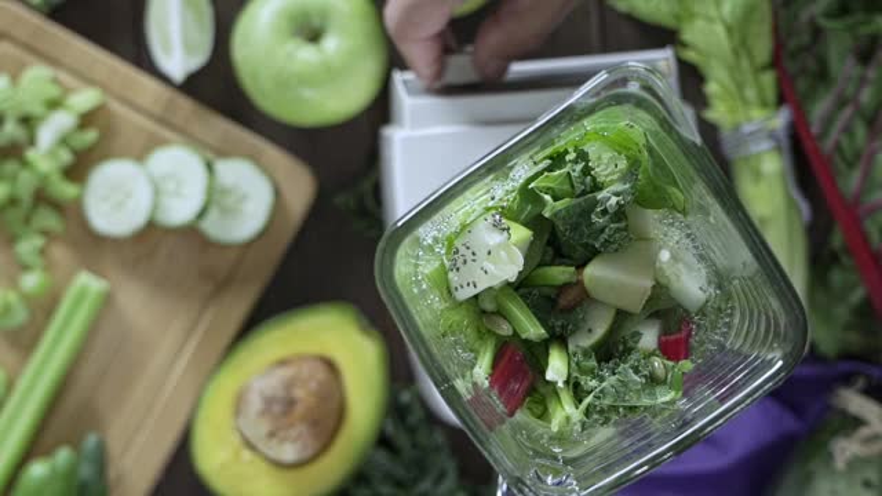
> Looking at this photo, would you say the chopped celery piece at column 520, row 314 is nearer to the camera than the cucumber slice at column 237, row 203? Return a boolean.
true
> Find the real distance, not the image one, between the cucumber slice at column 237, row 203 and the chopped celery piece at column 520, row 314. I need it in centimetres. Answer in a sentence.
The straight-line distance between the cucumber slice at column 237, row 203 and the chopped celery piece at column 520, row 314 is 26.7 cm.
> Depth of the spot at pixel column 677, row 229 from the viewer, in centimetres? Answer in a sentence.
From where the picture was taken, the spot at pixel column 677, row 229 is about 69.4 cm away.
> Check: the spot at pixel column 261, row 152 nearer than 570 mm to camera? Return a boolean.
false
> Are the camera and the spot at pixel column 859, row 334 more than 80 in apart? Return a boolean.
false
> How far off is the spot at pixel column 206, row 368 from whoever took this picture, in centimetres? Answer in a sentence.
In this image, the depth of the spot at pixel column 206, row 368 is roughly 90.6 cm.
